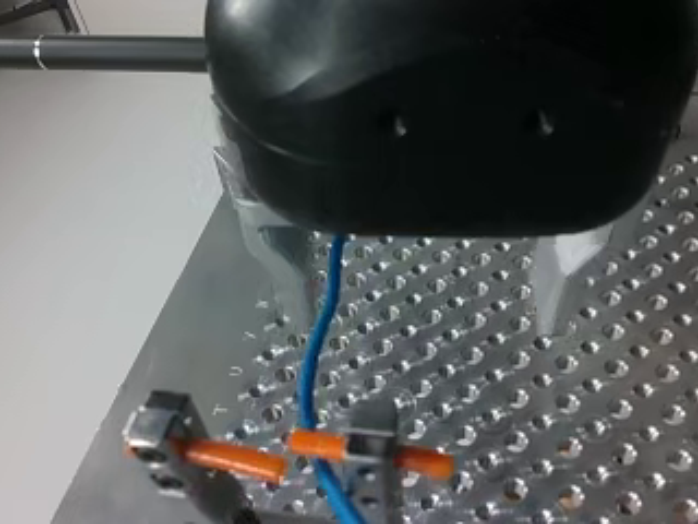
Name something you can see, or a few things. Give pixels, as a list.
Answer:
- blue cable [319,328]

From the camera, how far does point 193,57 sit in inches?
23.19

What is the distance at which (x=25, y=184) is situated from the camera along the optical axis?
65.58 inches

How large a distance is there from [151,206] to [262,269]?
1284mm

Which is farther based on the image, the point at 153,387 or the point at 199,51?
the point at 199,51

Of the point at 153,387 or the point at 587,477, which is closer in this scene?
the point at 587,477

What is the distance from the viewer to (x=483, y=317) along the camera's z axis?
305 mm

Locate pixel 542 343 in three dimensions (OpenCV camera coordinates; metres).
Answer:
(0.086, 0.037, 0.292)

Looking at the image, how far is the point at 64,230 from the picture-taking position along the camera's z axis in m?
1.529

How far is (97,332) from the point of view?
1320 mm

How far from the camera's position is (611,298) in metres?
0.306

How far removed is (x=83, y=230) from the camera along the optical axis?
1.522 m

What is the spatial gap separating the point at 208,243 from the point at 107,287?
44.05 inches

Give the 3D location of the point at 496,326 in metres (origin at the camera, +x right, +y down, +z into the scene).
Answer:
(0.067, 0.029, 0.300)

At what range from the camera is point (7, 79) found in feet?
6.680

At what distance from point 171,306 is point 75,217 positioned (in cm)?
134.5

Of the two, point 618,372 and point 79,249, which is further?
point 79,249

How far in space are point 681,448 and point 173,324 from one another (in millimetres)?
228
